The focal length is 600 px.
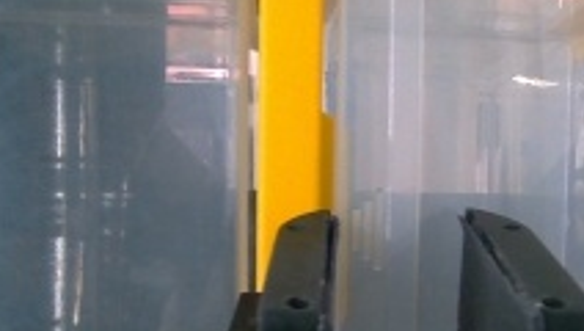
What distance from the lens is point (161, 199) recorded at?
0.615 ft

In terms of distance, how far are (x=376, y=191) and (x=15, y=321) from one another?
134 mm

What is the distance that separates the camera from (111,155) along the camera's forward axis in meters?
0.187

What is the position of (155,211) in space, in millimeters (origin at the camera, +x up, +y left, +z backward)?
(-14, 41, -187)

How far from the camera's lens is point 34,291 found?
18.0 centimetres

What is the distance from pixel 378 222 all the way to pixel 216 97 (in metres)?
0.112

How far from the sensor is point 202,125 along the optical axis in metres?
0.192

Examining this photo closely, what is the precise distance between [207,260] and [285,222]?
0.099 m

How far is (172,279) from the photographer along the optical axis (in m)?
0.185

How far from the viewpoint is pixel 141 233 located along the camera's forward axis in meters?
0.185

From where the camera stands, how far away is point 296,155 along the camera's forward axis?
94mm

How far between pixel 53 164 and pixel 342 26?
12.1cm

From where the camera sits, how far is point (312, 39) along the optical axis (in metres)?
0.097

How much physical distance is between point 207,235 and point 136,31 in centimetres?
6.5

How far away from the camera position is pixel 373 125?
0.094 meters

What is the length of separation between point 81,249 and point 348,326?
4.63 inches

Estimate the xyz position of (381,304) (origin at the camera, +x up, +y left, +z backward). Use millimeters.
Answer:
(-22, -14, -90)

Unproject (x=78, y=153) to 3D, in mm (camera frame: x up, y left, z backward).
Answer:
(3, 64, -186)
